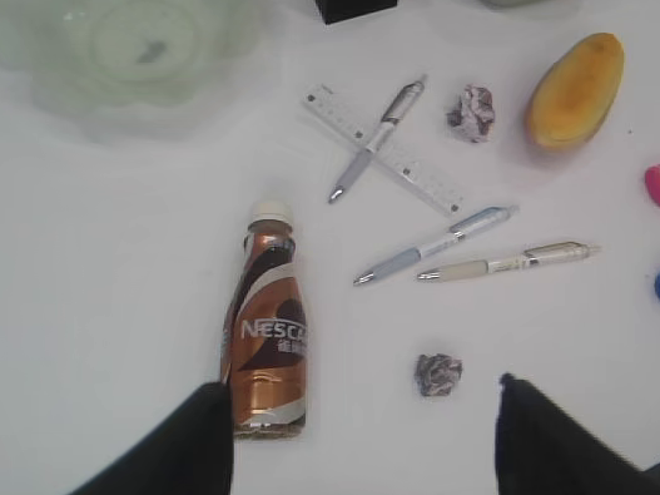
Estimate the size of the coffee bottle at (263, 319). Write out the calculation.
Actual span ≈ 16.7 cm
Edges: (263, 202), (263, 437)
Span in the image = 437 − 202 = 235 px
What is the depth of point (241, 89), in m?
0.53
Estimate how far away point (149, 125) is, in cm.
51.1
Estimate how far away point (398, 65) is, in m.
0.55
